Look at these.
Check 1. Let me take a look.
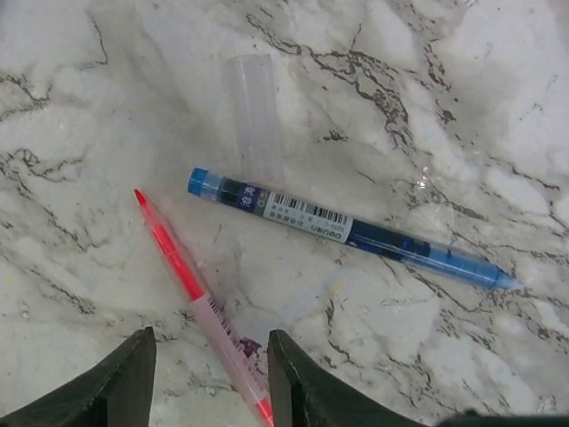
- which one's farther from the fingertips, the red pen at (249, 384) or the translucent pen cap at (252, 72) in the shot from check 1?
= translucent pen cap
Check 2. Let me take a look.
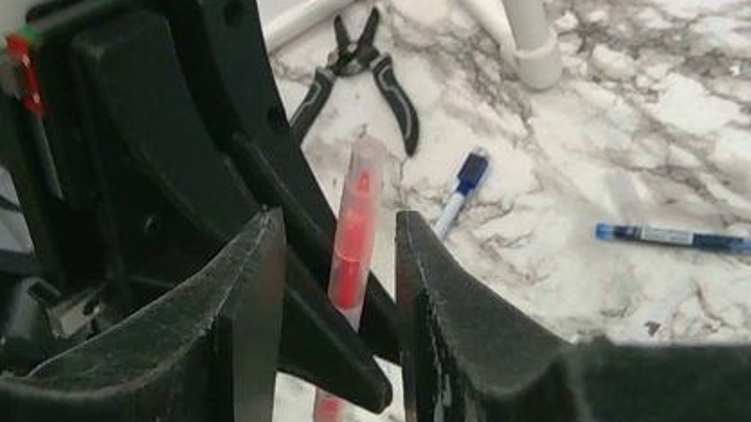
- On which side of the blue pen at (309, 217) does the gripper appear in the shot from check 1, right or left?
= left
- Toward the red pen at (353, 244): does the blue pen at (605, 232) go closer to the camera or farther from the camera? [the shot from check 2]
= closer
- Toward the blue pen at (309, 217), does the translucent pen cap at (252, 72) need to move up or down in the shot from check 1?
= down
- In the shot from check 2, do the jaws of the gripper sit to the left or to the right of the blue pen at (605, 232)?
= left
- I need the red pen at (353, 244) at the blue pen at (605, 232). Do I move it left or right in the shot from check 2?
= right
